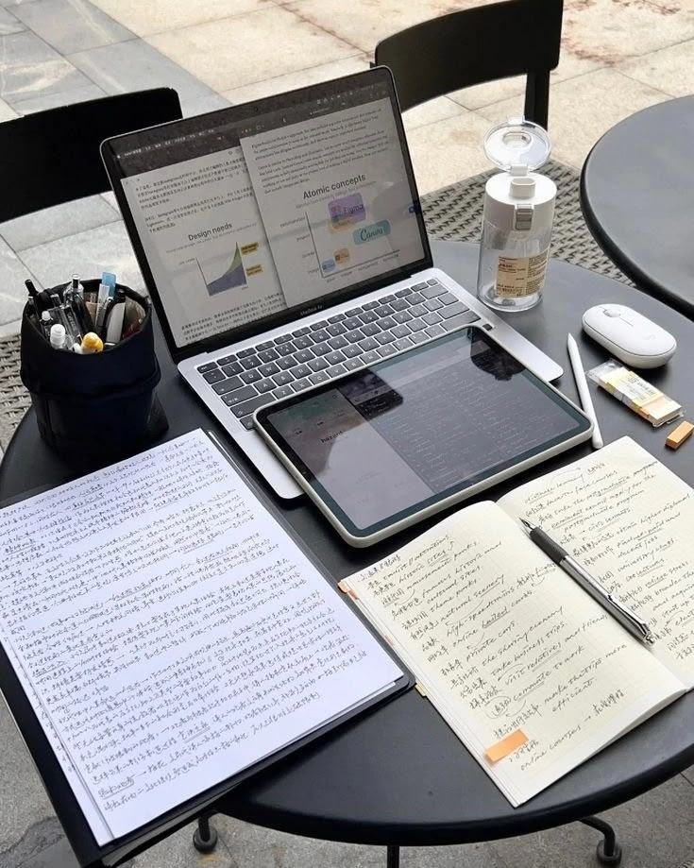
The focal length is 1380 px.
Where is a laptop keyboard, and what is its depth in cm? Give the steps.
Position in the image: (333, 347)
Opposite edges: (214, 390), (460, 301)
Size in the image = √((460 − 214)² + (390 − 301)²) = 262 px
Actual size ≈ 24.6 cm
Distance from the camera = focal length × actual size ÷ size in the image = 1380 × 24.6 ÷ 262 = 129.6 cm
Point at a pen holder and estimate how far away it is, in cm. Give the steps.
Position in the image: (95, 389)
Opposite edges: (27, 306), (137, 450)
Size in the image = √((137 − 27)² + (450 − 306)²) = 181 px
Actual size ≈ 15.0 cm
Distance from the camera = focal length × actual size ÷ size in the image = 1380 × 15.0 ÷ 181 = 114.4 cm
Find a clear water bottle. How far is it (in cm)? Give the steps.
Position in the image: (515, 218)
Opposite edges: (511, 309), (522, 118)
Size in the image = √((522 − 511)² + (309 − 118)²) = 191 px
Actual size ≈ 18.1 cm
Distance from the camera = focal length × actual size ÷ size in the image = 1380 × 18.1 ÷ 191 = 130.8 cm
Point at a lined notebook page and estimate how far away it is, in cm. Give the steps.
Position in the image: (512, 647)
Opposite edges: (398, 551), (614, 738)
Size in the image = √((614 − 398)² + (738 − 551)²) = 286 px
Actual size ≈ 21.6 cm
Distance from the camera = focal length × actual size ÷ size in the image = 1380 × 21.6 ÷ 286 = 104.2 cm
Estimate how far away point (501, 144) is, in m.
1.369
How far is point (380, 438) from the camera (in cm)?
119.7
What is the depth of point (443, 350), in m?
1.284
